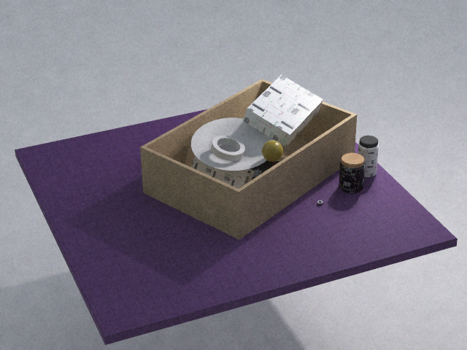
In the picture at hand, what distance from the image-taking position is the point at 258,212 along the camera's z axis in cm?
305.6

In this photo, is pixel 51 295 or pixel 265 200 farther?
pixel 51 295

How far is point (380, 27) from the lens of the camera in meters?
6.01

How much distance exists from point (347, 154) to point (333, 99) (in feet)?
6.76

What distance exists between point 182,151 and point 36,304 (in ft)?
3.26

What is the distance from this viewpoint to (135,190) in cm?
325.5

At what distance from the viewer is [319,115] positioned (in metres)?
3.41

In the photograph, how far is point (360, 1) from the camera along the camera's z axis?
20.824 ft

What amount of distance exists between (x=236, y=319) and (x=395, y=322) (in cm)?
59.0

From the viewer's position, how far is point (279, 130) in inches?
126.75

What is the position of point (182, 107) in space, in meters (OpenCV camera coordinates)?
(-0.263, -0.345, 5.191)

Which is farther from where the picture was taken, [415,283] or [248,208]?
[415,283]

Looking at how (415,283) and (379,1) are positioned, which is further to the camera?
(379,1)

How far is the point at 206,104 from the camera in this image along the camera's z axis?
521.5 centimetres

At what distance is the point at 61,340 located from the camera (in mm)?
3697

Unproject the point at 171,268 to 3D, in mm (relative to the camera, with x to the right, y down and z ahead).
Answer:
(-179, 268, 2908)

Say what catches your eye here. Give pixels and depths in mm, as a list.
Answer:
- ball (272,151): 3130 mm
- box (282,110): 3274 mm

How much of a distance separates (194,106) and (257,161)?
2065 millimetres
